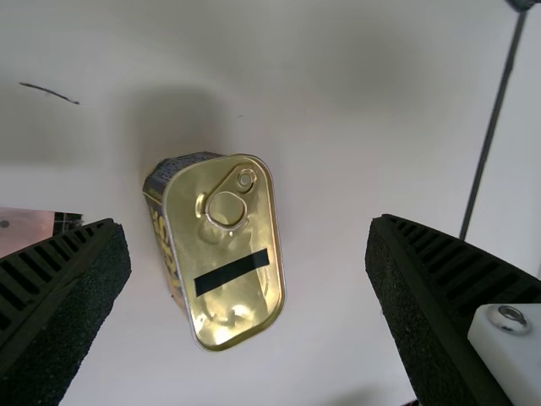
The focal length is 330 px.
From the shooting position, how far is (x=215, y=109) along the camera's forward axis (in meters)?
0.189

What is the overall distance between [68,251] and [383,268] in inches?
3.68

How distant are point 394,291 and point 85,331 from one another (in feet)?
0.280

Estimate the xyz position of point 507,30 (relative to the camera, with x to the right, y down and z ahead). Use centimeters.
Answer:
(24.2, -17.0, 33.3)

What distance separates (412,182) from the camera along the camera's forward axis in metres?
0.305

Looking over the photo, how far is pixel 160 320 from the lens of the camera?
0.659 ft

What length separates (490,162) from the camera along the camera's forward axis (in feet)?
1.232

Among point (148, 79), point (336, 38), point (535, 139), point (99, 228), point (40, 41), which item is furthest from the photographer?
point (535, 139)

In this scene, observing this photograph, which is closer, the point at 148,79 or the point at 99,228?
the point at 99,228

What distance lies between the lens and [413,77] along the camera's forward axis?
27.3 cm

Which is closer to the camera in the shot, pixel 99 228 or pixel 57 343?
pixel 57 343

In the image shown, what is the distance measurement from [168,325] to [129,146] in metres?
0.112

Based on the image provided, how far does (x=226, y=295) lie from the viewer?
0.538 feet

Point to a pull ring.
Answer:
(226,211)

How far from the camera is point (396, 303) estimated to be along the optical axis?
0.090 m

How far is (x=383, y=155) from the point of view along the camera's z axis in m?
0.275

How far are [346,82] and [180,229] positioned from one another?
0.534ft

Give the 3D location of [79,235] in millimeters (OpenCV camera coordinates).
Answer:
(-60, 12, 102)
